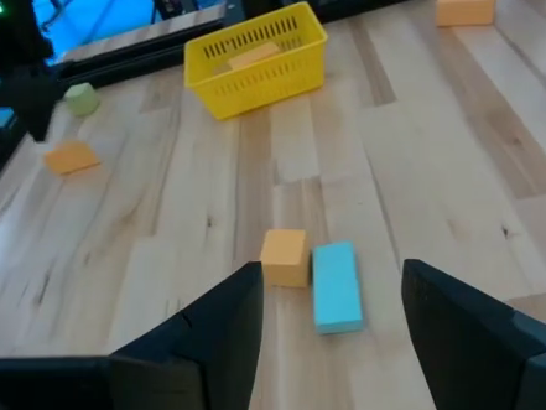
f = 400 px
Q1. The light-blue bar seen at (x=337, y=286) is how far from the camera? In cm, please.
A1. Approximately 25.9 centimeters.

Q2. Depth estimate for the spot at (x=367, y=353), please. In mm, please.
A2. Approximately 240 millimeters.

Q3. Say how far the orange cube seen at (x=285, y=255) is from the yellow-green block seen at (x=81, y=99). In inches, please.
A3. Approximately 16.7 inches.

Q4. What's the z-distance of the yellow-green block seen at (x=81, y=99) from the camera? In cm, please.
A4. Approximately 55.2 centimeters.

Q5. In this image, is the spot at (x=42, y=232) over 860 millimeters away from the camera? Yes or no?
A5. No.

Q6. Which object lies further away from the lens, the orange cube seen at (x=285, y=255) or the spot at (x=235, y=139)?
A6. The spot at (x=235, y=139).

